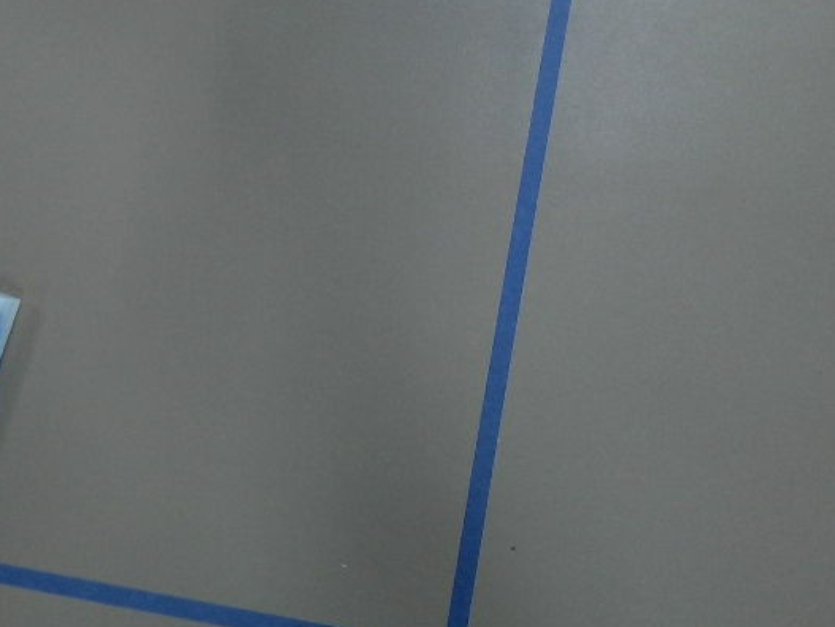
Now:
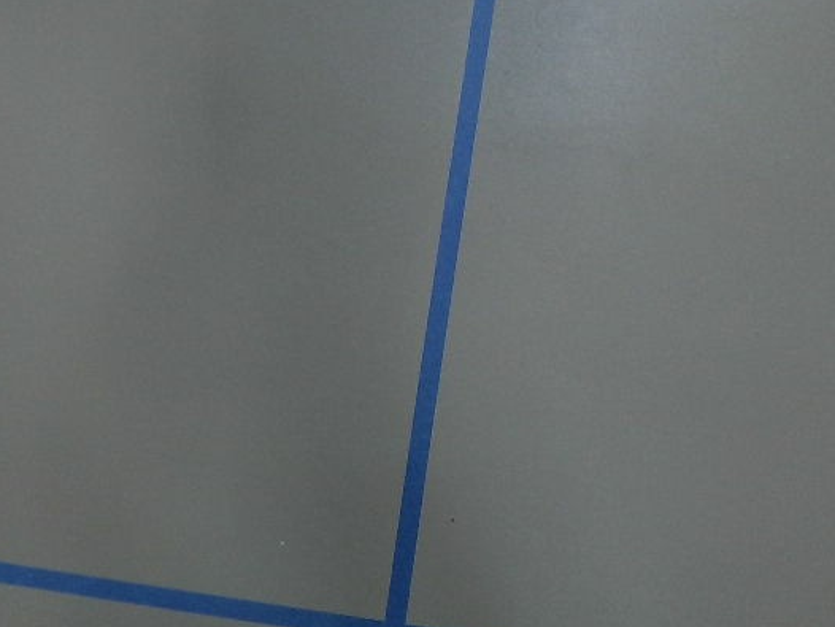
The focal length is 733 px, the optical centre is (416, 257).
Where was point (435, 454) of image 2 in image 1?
[497, 482]
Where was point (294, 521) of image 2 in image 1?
[356, 544]
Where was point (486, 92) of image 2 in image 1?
[555, 126]
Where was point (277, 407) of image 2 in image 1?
[341, 430]
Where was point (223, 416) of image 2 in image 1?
[288, 438]
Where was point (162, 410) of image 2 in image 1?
[229, 430]
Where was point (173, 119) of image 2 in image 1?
[246, 144]
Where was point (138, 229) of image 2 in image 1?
[209, 251]
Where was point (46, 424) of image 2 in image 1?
[114, 441]
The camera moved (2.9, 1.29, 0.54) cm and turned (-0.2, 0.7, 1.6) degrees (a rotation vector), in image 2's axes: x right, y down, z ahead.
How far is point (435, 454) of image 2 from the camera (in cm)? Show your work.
Match in image 1: (497, 482)
Lens distortion: small
With the camera's turn undone = (497, 482) rotated by (0.2, -0.7, -1.6) degrees = (494, 477)
Parallax in x = 494 − 435 = 59 px
Pixels from centre = 494 − 416 = 78 px
Depth = (focal length × move right − pixels from centre × move ahead) / parallax = (733 × 2.9 − 78 × 0.54) / 59 = (2125.7 − 42.12) / 59 = 2083.58 / 59 = 35.3 cm
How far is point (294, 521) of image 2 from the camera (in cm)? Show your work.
Match in image 1: (356, 544)
Lens distortion: small
With the camera's turn undone = (356, 544) rotated by (0.2, -0.7, -1.6) degrees = (355, 543)
Parallax in x = 355 − 294 = 61 px
Pixels from centre = 355 − 416 = -61 px
Depth = (focal length × move right − pixels from centre × move ahead) / parallax = (733 × 2.9 − (-61) × 0.54) / 61 = (2125.7 − (-32.94)) / 61 = 2158.64 / 61 = 35.4 cm
